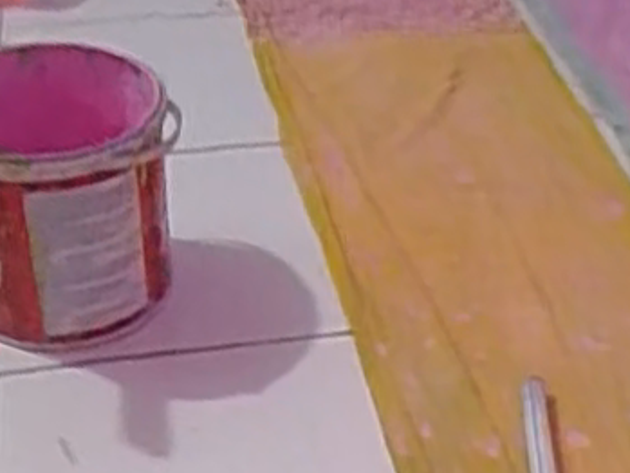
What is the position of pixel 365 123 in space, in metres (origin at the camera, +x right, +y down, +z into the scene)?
(0.056, -0.124, 1.324)

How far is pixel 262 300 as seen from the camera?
1.091 m

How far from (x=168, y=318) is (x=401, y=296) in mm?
206

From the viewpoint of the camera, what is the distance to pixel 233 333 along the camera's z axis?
1052mm

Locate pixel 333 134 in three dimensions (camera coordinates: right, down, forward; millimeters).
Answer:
(20, -111, 1316)

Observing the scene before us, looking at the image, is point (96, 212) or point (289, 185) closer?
point (96, 212)

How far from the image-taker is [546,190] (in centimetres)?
120.2

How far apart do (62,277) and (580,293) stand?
1.493 ft

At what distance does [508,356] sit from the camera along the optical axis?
0.999 m

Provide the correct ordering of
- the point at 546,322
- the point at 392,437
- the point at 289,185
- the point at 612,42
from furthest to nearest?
the point at 612,42, the point at 289,185, the point at 546,322, the point at 392,437

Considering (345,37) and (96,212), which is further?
(345,37)

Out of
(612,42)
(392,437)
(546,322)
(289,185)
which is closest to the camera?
(392,437)

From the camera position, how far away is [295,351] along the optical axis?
1.024 metres

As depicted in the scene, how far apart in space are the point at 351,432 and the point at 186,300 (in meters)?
0.225

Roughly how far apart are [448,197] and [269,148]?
18.8 centimetres

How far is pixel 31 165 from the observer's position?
0.871 m

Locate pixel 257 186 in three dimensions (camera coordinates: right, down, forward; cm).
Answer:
(-5.7, -4.9, 119.2)

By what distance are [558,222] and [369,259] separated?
0.203 metres

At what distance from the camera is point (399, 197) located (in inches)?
48.17

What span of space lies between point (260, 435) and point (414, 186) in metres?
0.381

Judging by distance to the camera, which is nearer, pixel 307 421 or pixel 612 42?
pixel 307 421

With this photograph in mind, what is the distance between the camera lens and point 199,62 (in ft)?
4.714

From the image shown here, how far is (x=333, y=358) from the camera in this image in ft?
3.319
